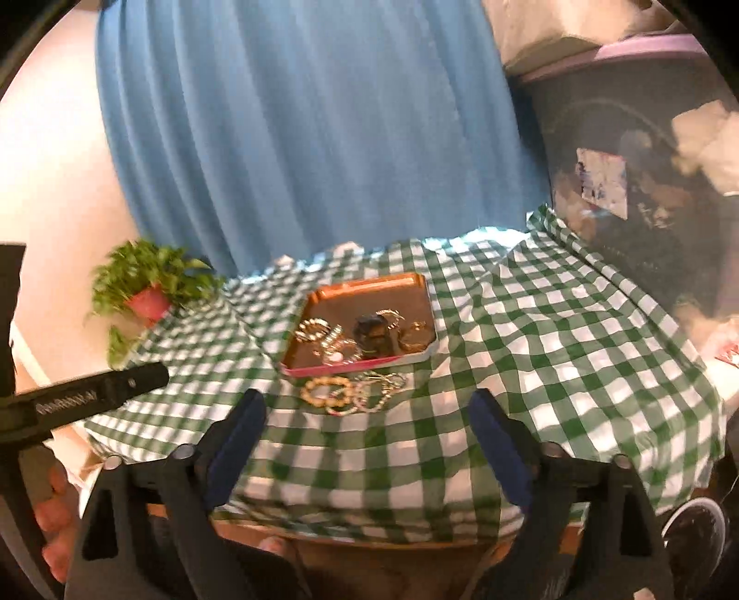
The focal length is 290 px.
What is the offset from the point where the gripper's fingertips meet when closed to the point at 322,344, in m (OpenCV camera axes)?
(-0.079, 0.016, 0.343)

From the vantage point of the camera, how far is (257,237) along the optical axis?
79.8cm

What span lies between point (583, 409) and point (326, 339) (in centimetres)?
40.1

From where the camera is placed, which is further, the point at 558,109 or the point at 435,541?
the point at 558,109

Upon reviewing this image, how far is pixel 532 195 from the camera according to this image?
620 millimetres

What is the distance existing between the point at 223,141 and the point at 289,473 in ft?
2.66

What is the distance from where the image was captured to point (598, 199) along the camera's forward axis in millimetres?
372

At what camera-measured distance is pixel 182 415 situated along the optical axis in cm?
40.0

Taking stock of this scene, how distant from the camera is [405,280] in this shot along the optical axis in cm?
58.9

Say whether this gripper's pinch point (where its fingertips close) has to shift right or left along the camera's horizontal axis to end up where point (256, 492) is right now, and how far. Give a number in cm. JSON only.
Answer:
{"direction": "left", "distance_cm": 13.4}

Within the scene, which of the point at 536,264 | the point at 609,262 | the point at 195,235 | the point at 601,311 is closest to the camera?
the point at 601,311

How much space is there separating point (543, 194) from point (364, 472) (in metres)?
0.77

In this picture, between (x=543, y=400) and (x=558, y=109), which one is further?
(x=558, y=109)

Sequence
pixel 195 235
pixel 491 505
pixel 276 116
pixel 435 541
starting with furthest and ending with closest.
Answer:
pixel 195 235
pixel 276 116
pixel 435 541
pixel 491 505

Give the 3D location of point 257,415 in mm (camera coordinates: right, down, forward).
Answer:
(-43, 40, 99)

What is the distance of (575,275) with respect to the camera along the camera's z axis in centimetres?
44.9

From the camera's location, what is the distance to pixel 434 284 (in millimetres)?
558

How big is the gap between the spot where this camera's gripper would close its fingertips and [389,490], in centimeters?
18.3

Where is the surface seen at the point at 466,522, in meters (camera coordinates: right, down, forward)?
(0.102, 0.219, 0.224)

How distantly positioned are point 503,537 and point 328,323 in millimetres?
458

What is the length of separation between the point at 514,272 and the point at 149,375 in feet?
1.96

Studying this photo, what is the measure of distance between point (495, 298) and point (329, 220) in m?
0.51

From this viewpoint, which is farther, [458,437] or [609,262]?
[609,262]

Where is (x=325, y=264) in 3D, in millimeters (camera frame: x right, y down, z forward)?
(-122, -139, 791)

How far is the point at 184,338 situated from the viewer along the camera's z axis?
63.7 centimetres

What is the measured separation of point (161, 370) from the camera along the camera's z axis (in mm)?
149

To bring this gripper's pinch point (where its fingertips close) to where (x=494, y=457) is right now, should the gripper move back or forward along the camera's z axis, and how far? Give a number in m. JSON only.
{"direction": "back", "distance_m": 0.045}
